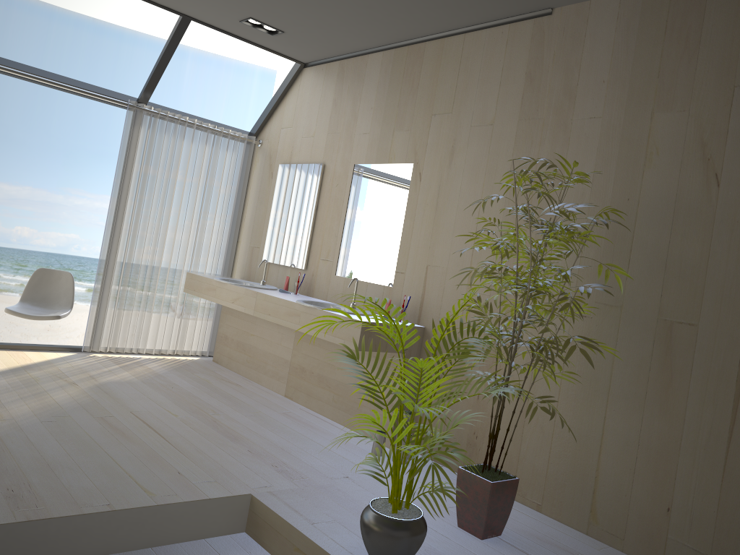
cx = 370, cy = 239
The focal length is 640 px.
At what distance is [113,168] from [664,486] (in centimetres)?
1420

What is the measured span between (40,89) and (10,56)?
848 mm

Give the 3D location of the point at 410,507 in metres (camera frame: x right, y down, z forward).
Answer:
(0.16, 1.04, 2.49)

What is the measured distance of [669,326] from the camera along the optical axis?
9.67ft

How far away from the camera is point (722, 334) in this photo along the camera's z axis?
9.10 feet

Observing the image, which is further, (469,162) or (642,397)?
(469,162)

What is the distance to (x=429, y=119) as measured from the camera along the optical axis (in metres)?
4.36

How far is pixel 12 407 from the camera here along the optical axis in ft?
11.6

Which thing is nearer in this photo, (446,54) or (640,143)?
(640,143)

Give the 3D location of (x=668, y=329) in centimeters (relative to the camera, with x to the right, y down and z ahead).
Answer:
(137, 42, 295)

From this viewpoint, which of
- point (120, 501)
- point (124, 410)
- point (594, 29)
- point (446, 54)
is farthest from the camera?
point (446, 54)

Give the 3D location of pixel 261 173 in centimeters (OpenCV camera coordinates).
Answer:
(-100, -61, 593)

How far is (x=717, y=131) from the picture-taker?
2.92 m

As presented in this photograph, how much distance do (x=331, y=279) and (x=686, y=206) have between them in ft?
8.70

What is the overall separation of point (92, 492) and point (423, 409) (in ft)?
4.77

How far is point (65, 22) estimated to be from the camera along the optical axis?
14167 millimetres

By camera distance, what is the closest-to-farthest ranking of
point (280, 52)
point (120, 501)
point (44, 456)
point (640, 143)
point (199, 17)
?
point (120, 501), point (44, 456), point (640, 143), point (199, 17), point (280, 52)

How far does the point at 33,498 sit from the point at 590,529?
247 cm

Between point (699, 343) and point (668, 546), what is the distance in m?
0.90

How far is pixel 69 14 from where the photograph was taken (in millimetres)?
14196

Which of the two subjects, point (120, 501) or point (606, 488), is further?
point (606, 488)

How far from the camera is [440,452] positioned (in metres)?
2.26

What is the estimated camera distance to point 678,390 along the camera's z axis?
2.88 metres
